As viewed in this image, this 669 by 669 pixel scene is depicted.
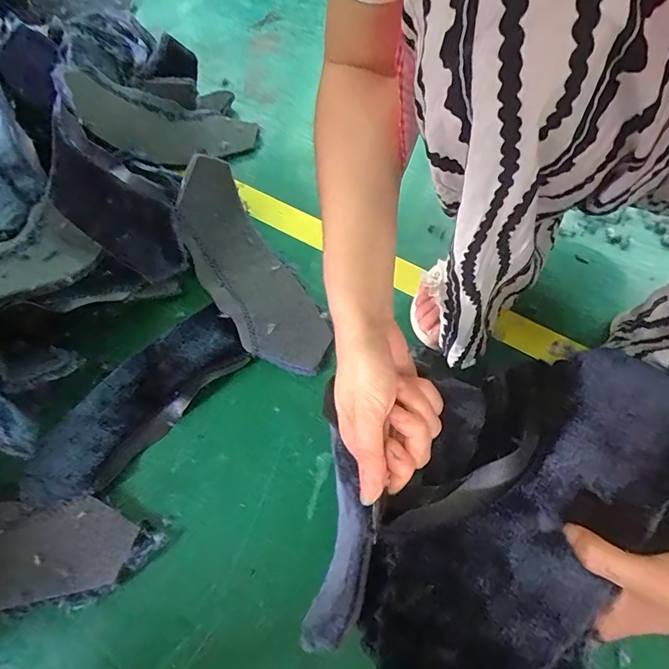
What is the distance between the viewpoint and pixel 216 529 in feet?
1.446

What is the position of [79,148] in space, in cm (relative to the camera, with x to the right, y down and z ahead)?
(-30.6, -22.3, 52.3)

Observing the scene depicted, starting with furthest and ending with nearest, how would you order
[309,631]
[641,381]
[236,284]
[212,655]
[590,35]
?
[236,284] → [212,655] → [641,381] → [309,631] → [590,35]

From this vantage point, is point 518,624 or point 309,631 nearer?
point 518,624

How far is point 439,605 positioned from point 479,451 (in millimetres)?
127

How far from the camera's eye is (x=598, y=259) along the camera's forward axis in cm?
60.5

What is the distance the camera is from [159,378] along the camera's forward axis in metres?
0.507

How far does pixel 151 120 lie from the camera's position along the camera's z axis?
0.636 metres

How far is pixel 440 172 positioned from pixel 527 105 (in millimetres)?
78

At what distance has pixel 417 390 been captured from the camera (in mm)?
306

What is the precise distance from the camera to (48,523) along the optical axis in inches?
17.12

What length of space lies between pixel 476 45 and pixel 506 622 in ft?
0.963

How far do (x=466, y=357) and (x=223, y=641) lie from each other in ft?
1.144

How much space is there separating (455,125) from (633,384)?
24.1 centimetres

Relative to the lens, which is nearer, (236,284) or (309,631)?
(309,631)

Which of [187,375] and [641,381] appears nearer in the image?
[641,381]

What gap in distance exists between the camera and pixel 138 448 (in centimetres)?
47.6

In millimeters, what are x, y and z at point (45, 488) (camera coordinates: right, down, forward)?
(-298, 158, 450)

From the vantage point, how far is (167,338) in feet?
1.748

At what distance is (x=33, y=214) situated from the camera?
1.708 ft

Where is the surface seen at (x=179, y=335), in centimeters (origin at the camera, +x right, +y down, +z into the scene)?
(-18.9, 0.2, 53.3)

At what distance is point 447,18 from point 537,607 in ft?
1.003

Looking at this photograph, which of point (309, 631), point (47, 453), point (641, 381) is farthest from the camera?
point (47, 453)
